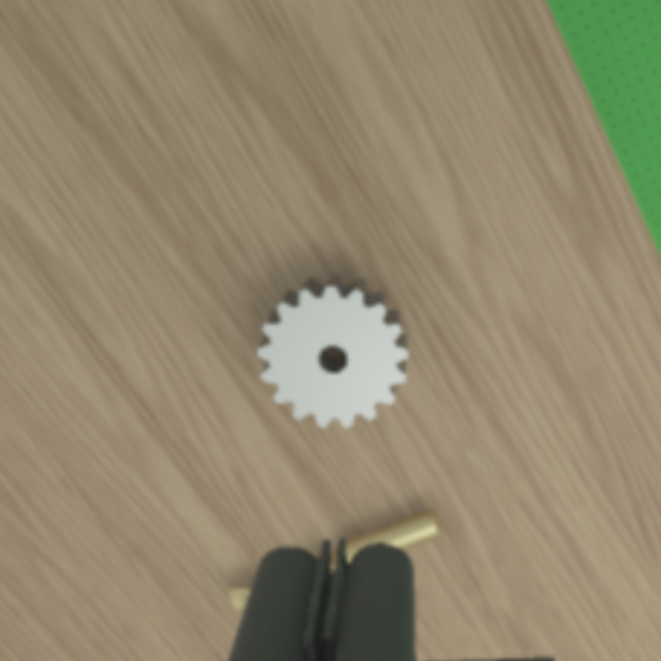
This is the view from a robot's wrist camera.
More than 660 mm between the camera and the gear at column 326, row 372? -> Nope.
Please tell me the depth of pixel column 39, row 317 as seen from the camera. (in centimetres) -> 28.9 cm.
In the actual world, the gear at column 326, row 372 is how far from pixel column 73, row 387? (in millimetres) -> 87 mm.
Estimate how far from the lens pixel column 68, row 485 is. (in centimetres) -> 30.6 cm.
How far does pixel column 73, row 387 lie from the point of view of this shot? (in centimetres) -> 29.5 cm.
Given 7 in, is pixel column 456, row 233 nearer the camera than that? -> Nope.
